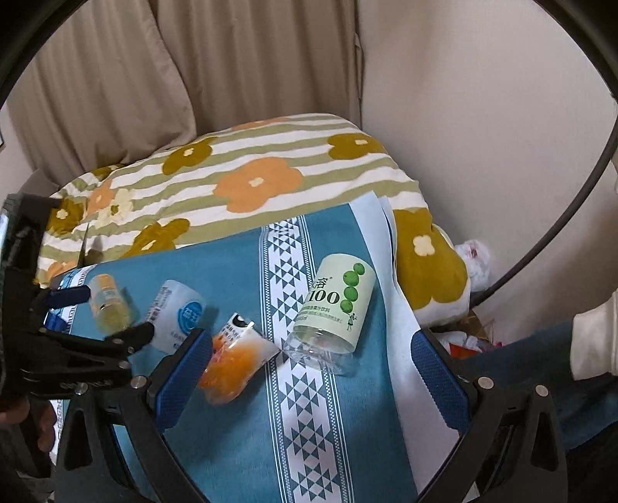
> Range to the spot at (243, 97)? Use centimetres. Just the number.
101.7
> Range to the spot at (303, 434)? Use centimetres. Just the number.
18.6
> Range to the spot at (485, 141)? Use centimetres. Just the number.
44.3
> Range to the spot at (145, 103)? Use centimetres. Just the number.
79.6
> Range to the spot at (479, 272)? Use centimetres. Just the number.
55.4
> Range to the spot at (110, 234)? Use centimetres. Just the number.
66.6
